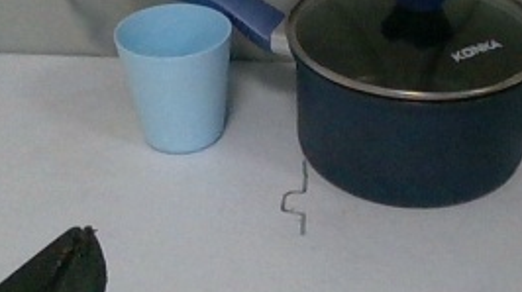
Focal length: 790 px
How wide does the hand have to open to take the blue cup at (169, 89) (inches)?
2.5 in
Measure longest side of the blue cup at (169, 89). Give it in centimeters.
10.2 cm
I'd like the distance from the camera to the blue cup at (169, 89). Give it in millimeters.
503 mm
